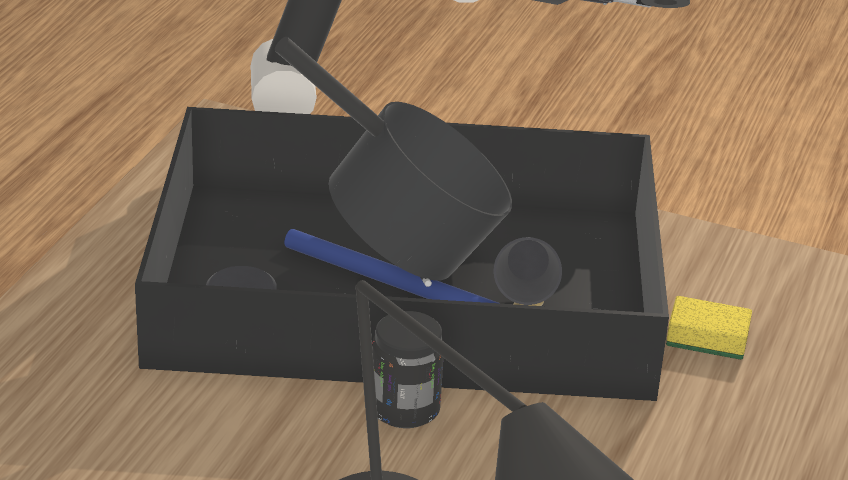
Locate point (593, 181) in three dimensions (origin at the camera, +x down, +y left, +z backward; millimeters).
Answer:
(-77, -222, -2503)

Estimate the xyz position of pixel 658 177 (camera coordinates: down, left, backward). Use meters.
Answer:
(-0.143, -0.538, -4.381)

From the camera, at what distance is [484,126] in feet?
8.090

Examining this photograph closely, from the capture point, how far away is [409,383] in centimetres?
209.7

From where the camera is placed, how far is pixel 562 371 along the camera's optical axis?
218.4 cm

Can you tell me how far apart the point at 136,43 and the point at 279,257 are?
8.242 ft

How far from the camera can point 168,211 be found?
232.3 cm

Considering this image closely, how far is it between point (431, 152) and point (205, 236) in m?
0.308

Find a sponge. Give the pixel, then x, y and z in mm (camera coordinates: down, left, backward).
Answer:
[709,327], at (104, -339, -2266)

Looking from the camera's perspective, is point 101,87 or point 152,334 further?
point 101,87

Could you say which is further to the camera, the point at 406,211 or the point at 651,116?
the point at 651,116

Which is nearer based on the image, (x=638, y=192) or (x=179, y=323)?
(x=179, y=323)

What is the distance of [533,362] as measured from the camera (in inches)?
85.77

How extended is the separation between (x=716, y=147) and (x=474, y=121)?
1.889ft

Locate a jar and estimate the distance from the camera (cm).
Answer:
(406, 373), 209.0 cm

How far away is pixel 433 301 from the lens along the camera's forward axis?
7.020ft

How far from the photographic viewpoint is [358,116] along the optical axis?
7.417 feet

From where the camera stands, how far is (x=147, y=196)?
2.513 metres

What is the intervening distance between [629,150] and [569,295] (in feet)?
0.761
